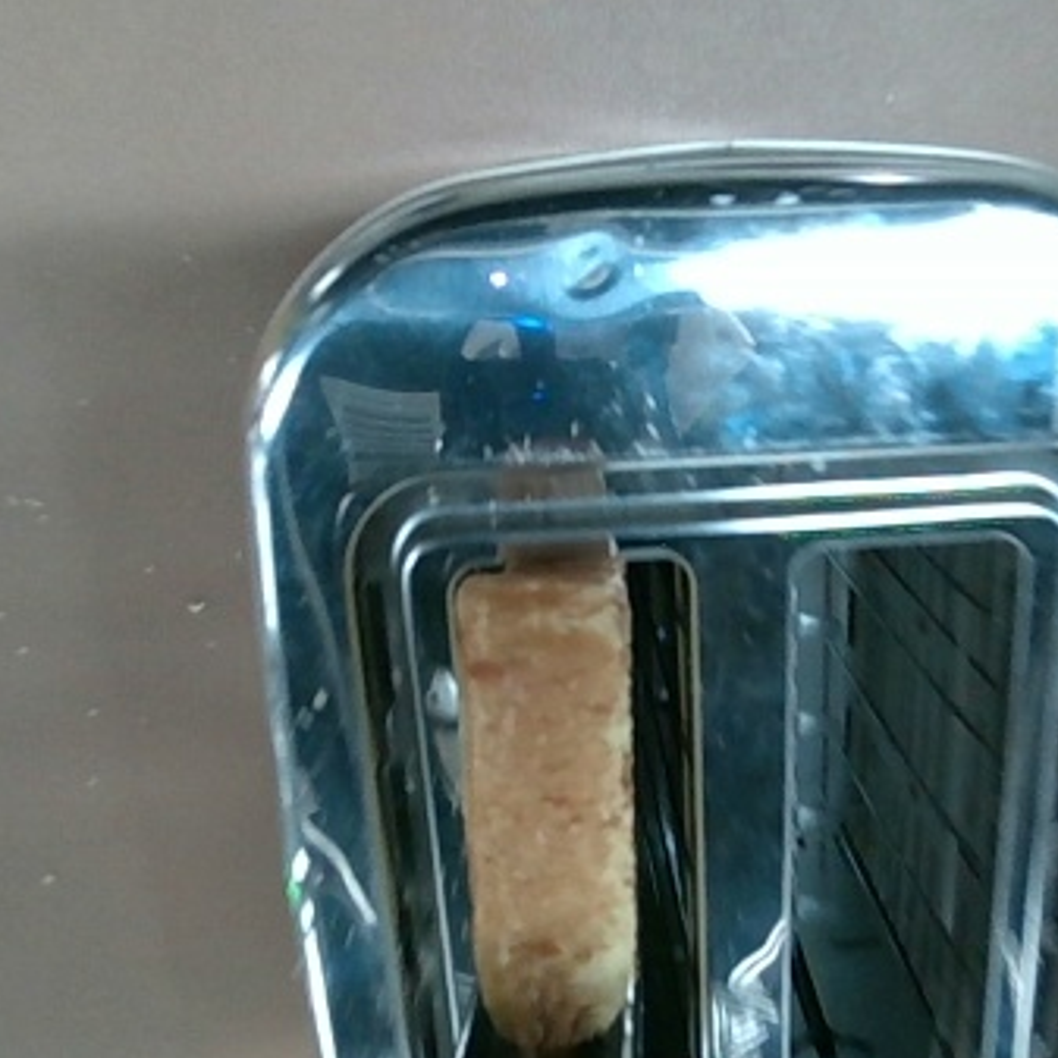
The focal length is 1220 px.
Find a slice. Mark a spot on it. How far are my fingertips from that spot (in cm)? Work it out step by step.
Where the fingertips would meet: at (555, 1040), depth ~ 16.4 cm
Slice: at (557, 786), depth ~ 14.0 cm
Forward = object depth - fingertip depth = 14.0 - 16.4 = -2.4 cm
Right of the fingertips ~ 0.2 cm
Down from the fingertips ~ -3.8 cm
Straight-line distance = sqrt(forward**2 + right**2 + down**2) = sqrt((-2.4)**2 + 0.2**2 + (-3.8)**2) = 4.5 cm
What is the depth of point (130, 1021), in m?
0.413
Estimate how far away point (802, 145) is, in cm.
33.3
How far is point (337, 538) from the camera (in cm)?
17.5
